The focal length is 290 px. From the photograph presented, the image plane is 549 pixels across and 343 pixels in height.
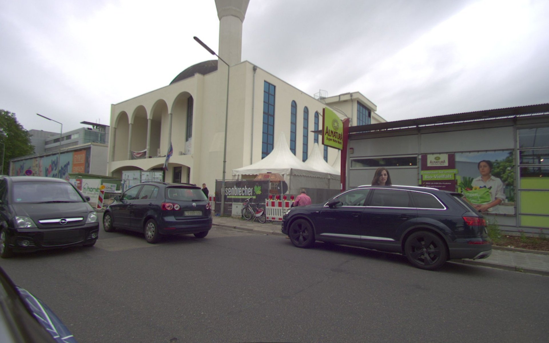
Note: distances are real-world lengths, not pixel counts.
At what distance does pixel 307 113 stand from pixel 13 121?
293 feet

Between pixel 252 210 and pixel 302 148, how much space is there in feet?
57.1

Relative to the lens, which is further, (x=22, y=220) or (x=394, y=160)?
(x=394, y=160)

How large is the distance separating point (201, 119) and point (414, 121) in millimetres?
18434

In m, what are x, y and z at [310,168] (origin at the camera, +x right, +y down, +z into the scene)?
(2.81, -0.12, 19.95)

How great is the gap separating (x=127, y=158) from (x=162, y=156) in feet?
15.7

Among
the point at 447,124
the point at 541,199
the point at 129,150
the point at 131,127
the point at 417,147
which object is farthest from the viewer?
the point at 129,150

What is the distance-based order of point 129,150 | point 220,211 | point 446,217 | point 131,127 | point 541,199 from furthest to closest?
point 129,150 → point 131,127 → point 541,199 → point 220,211 → point 446,217

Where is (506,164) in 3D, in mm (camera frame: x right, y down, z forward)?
(10185, -236, 12293)

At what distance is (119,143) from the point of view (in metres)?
37.5

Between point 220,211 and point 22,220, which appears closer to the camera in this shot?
point 22,220

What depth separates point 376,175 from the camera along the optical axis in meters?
15.7

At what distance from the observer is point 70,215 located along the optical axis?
6.46 meters

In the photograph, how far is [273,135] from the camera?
26.3m

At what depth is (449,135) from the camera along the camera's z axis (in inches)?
540

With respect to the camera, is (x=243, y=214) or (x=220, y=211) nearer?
(x=220, y=211)

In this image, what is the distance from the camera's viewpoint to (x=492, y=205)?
12484 mm

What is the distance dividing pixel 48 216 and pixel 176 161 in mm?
22161

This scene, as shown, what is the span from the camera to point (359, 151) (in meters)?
16.4

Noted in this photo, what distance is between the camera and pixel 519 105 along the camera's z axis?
10967 millimetres

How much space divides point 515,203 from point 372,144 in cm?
670

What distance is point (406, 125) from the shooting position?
14555 millimetres

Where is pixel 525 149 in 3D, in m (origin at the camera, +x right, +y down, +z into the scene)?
(10.72, -0.88, 11.96)
